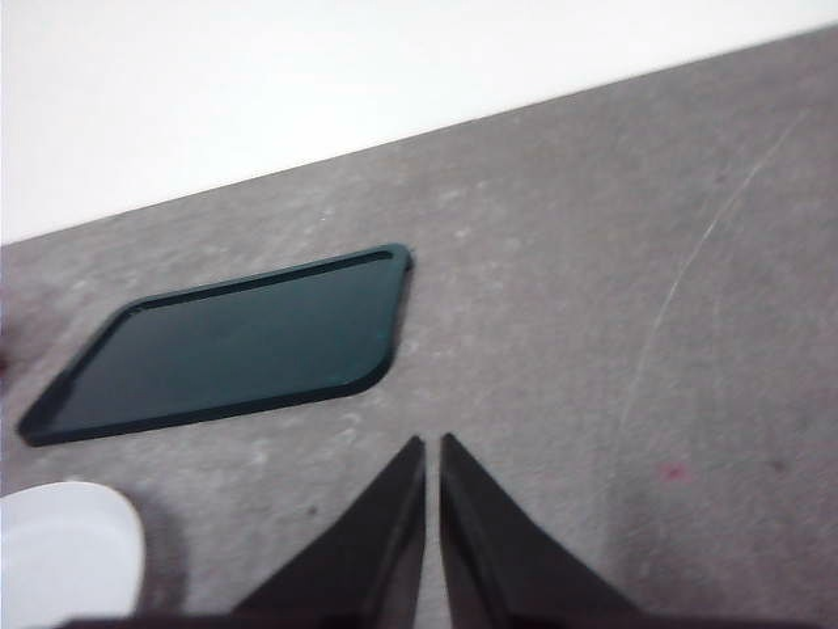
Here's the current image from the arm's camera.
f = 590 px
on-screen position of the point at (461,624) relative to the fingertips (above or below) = below
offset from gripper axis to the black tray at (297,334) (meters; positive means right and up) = (-0.089, -0.086)
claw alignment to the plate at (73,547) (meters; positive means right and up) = (-0.178, -0.144)
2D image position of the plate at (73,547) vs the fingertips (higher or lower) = lower
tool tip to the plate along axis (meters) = 0.129
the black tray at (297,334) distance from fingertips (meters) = 0.291
